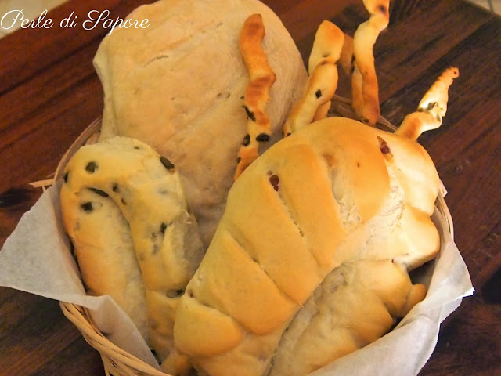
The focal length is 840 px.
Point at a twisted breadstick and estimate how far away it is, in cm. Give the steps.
Pixel: (254, 91)
Edge pixels: (236, 178), (256, 14)
Size in pixels = √((256 - 236)² + (178 - 14)²) = 165 px
Real size ≈ 12.9 cm
Depth = focal length · real size / size in pixels = 840 · 12.9 / 165 = 65.7 cm
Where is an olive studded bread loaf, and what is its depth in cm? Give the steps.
Pixel: (145, 220)
Edge pixels: (99, 143), (171, 350)
Size in pixels = √((171 - 99)² + (350 - 143)²) = 219 px
Real size ≈ 16.1 cm
Depth = focal length · real size / size in pixels = 840 · 16.1 / 219 = 61.8 cm
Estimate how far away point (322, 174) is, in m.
0.561
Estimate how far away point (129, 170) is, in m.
0.614
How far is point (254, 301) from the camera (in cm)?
56.0
